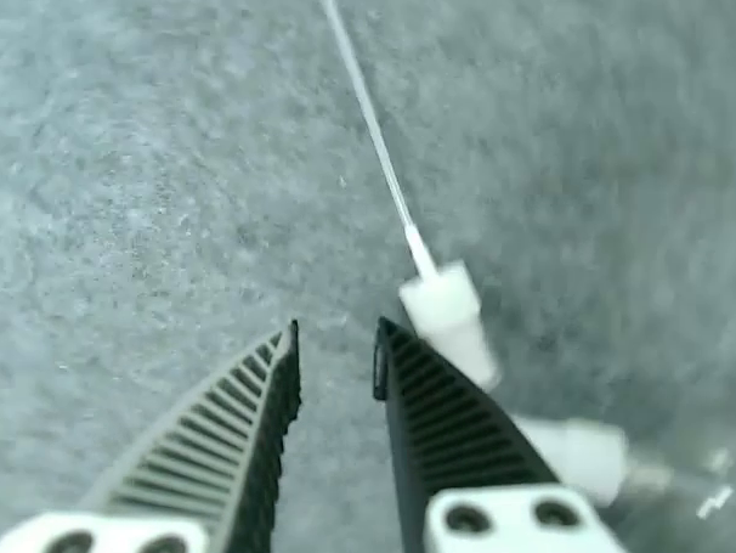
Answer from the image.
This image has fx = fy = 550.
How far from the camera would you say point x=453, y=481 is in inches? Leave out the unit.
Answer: 3.4
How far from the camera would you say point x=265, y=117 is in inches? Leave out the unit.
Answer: 7.0
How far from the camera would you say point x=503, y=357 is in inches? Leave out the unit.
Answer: 7.2
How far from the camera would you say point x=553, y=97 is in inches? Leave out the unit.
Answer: 7.1
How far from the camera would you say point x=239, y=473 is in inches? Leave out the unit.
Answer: 3.4
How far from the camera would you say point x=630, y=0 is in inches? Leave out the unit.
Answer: 7.1
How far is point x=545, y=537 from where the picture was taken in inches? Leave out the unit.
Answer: 2.8
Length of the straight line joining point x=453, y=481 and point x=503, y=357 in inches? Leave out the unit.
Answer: 4.0
